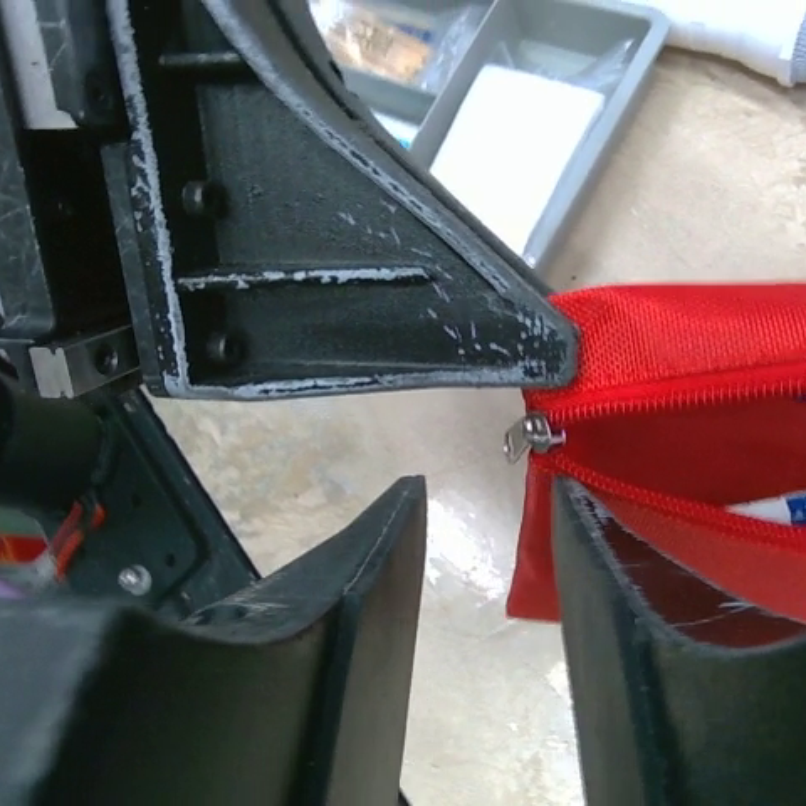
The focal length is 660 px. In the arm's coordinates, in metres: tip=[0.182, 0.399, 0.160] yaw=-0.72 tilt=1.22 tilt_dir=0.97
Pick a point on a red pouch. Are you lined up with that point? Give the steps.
Red pouch: pixel (694, 449)
Spot straight below the gripper: (592, 557)
Gap right in the picture ~ 0.045 m
Gap up in the picture ~ 0.012 m
Picture right, in the arm's axes = (cos(yaw), sin(yaw)) = (cos(-0.72), sin(-0.72)) = (0.752, -0.659)
Picture up, in the arm's axes = (-sin(yaw), cos(yaw)) = (0.659, 0.752)
Move = gap right * picture right + gap up * picture up = 0.045 * (0.752, -0.659) + 0.012 * (0.659, 0.752) = (0.042, -0.021) m
Goal = tip + move = (0.182, 0.399) + (0.042, -0.021) = (0.224, 0.378) m
Distance to move = sqrt(0.042**2 + (-0.021)**2) = 0.047 m
Lined up (within 0.02 m)? 0.047 >= 0.02, so no
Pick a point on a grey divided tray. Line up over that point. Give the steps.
Grey divided tray: pixel (549, 37)
Spot straight below the gripper: (592, 557)
Gap right in the picture ~ -0.003 m
Gap up in the picture ~ 0.252 m
Picture right, in the arm's axes = (cos(yaw), sin(yaw)) = (cos(-0.72), sin(-0.72)) = (0.752, -0.659)
Picture up, in the arm's axes = (-sin(yaw), cos(yaw)) = (0.659, 0.752)
Move = gap right * picture right + gap up * picture up = -0.003 * (0.752, -0.659) + 0.252 * (0.659, 0.752) = (0.164, 0.191) m
Goal = tip + move = (0.182, 0.399) + (0.164, 0.191) = (0.346, 0.590) m
Distance to move = sqrt(0.164**2 + 0.191**2) = 0.252 m
Lined up to begin with (within 0.02 m)? 0.252 >= 0.02, so no
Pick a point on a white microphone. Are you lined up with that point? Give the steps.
White microphone: pixel (791, 41)
Spot straight below the gripper: (592, 557)
Gap right in the picture ~ 0.100 m
Gap up in the picture ~ 0.200 m
Picture right, in the arm's axes = (cos(yaw), sin(yaw)) = (cos(-0.72), sin(-0.72)) = (0.752, -0.659)
Picture up, in the arm's axes = (-sin(yaw), cos(yaw)) = (0.659, 0.752)
Move = gap right * picture right + gap up * picture up = 0.100 * (0.752, -0.659) + 0.200 * (0.659, 0.752) = (0.207, 0.085) m
Goal = tip + move = (0.182, 0.399) + (0.207, 0.085) = (0.389, 0.484) m
Distance to move = sqrt(0.207**2 + 0.085**2) = 0.224 m
Lined up (within 0.02 m)? 0.224 >= 0.02, so no
